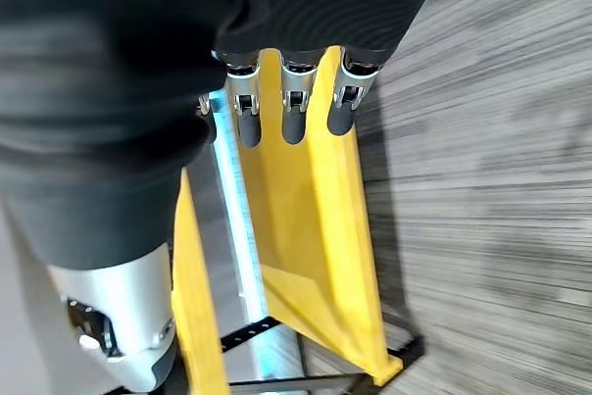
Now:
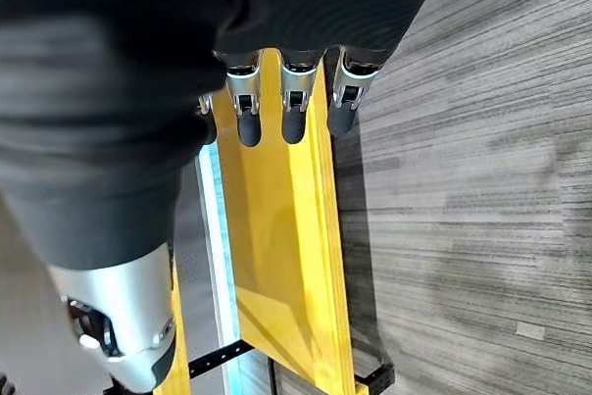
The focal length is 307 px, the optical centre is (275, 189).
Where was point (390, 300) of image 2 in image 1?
[420, 272]
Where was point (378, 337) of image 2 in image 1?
[408, 310]
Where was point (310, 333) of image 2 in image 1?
[337, 309]
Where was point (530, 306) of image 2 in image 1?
[575, 271]
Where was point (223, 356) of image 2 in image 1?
[252, 331]
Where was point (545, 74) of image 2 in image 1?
[586, 14]
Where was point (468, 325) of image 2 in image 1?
[505, 294]
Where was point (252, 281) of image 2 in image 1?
[276, 259]
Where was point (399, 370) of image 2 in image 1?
[432, 342]
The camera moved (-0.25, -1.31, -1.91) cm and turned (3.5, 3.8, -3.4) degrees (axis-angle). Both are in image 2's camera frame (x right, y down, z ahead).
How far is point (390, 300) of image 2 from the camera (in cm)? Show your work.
In image 1: (420, 272)
Lens distortion: small
Without the rotation = (420, 272) rotated by (-3.5, -3.8, 3.4) degrees = (393, 298)
Shift in x = 393 - 390 = 3 px, too small to triangulate
Depth by eye ≈ 70.6 cm
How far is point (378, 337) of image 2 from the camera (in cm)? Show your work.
In image 1: (408, 310)
Lens distortion: small
Without the rotation = (408, 310) rotated by (-3.5, -3.8, 3.4) degrees = (380, 336)
Shift in x = 380 - 378 = 2 px, too small to triangulate
Depth by eye ≈ 74.3 cm
